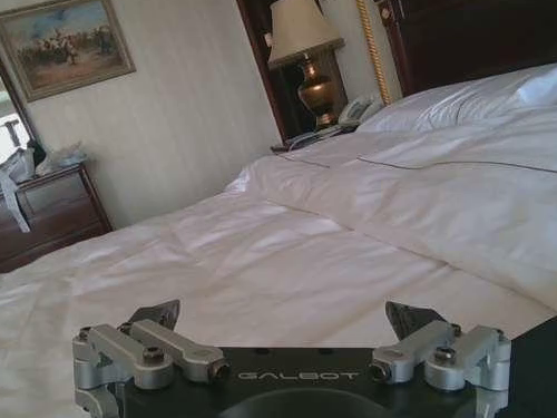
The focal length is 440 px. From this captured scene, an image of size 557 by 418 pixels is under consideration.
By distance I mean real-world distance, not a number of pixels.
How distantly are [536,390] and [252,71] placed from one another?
3.64m

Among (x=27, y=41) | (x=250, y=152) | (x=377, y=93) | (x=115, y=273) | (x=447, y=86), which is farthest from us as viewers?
(x=250, y=152)

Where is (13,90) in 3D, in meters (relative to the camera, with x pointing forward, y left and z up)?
(2.988, 1.866, 0.834)

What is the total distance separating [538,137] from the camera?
69.1cm

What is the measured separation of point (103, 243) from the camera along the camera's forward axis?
1377 millimetres

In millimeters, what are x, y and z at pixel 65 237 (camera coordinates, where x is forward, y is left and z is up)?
(2811, 1404, -192)

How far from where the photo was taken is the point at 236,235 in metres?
1.00

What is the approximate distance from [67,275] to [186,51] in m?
2.72

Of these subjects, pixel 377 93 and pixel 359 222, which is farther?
pixel 377 93

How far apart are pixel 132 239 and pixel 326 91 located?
1.51 meters

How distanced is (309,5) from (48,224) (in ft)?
6.83

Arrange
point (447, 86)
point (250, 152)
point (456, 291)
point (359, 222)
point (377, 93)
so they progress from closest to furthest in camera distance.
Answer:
point (456, 291) → point (359, 222) → point (447, 86) → point (377, 93) → point (250, 152)

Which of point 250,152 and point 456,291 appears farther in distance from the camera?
point 250,152

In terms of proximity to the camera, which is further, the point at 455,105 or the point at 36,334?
the point at 455,105

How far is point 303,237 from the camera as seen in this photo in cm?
81.3

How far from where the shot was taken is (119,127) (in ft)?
10.92

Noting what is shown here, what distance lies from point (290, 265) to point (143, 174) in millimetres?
2962

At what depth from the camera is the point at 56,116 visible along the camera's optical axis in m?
3.15

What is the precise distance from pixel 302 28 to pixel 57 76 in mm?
1925

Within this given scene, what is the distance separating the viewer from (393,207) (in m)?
0.71

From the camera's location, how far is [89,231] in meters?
2.87

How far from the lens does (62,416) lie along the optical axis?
515 mm

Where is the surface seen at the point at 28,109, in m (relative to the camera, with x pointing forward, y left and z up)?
(3.068, 1.807, 0.717)
